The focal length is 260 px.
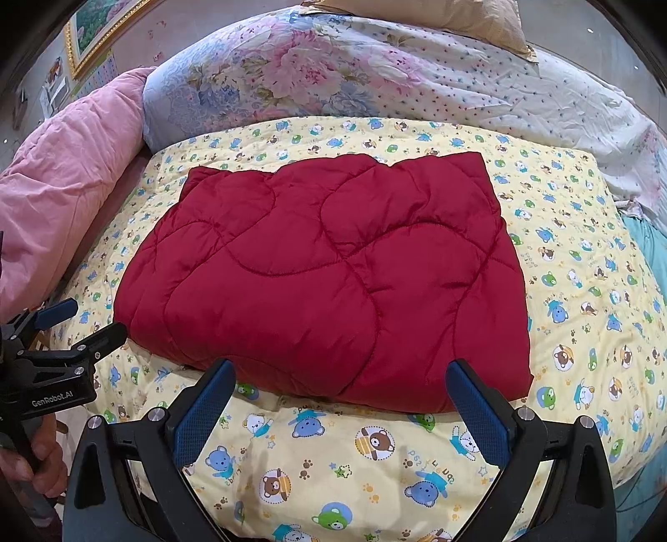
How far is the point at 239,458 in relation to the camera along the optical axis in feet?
0.603

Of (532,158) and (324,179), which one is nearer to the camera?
(324,179)

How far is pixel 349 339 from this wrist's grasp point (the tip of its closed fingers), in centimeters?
5.3

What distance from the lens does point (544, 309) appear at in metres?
0.224

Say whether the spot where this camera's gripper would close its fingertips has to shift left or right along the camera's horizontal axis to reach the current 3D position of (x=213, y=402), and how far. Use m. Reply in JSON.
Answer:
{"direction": "left", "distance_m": 0.049}

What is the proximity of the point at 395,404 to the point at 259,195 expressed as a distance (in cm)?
26.8

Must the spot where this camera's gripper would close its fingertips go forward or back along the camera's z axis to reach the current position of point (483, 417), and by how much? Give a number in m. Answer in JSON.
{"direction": "back", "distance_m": 0.060}

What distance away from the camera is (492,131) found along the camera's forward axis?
44.9 cm

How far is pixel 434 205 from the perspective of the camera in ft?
0.767

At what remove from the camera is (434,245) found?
216 mm

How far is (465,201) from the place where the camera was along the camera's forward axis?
0.236 metres

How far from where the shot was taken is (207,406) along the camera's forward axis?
0.078 m

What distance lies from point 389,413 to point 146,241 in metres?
0.376

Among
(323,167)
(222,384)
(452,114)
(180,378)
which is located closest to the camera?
(222,384)

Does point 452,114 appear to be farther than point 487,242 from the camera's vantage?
Yes

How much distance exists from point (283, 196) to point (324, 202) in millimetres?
53

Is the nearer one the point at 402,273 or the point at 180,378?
the point at 402,273

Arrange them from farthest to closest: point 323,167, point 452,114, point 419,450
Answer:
point 452,114
point 323,167
point 419,450

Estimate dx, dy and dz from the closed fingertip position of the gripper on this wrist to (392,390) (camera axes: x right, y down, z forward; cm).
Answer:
(3.9, 4.0, 4.5)

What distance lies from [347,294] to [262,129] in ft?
1.841

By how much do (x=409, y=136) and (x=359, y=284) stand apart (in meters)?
0.447

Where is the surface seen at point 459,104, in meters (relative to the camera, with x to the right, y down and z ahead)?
(0.283, -0.420, 0.438)

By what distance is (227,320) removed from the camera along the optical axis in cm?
20.0

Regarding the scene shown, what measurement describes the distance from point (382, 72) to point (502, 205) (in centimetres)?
38.5

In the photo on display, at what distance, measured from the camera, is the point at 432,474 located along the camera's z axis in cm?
14.8

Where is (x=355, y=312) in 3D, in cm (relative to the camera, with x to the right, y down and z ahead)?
(1.3, 2.0, 19.0)

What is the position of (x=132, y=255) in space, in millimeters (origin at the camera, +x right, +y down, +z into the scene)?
(-438, -64, 419)
